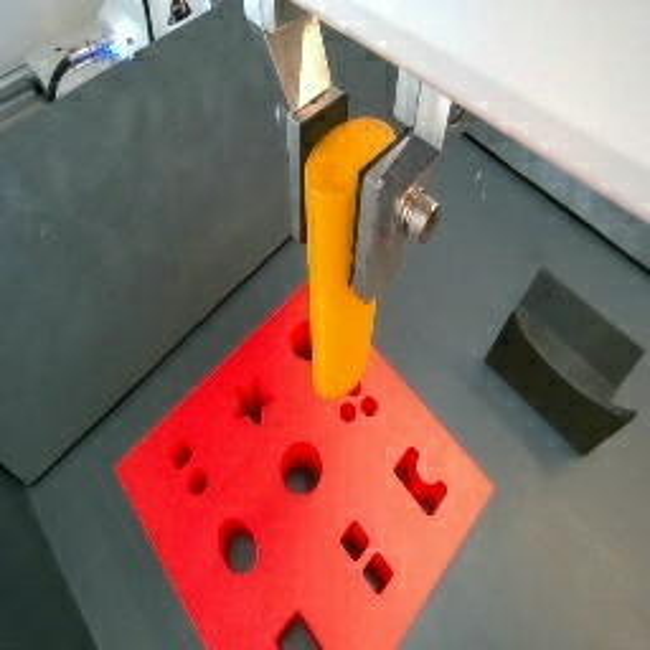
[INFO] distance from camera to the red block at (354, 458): 35 centimetres
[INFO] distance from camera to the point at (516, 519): 37 centimetres
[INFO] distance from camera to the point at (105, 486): 38 centimetres
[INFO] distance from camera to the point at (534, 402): 42 centimetres
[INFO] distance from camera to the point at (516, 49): 6 centimetres
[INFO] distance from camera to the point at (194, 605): 30 centimetres
